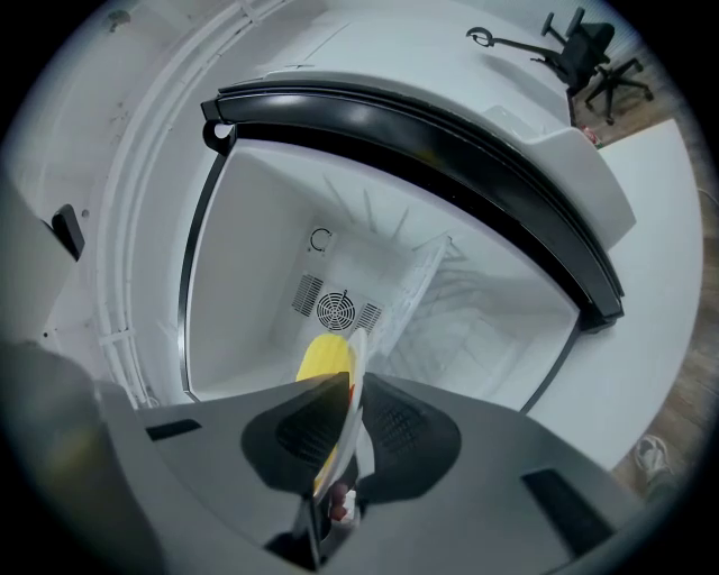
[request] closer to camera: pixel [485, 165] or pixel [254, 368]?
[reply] Pixel [485, 165].
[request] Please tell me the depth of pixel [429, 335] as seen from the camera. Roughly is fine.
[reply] About 33 centimetres.
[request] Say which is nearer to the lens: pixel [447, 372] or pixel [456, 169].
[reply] Pixel [456, 169].
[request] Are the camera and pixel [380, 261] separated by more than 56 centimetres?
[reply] No.
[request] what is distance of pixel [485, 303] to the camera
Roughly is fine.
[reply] About 27 centimetres.
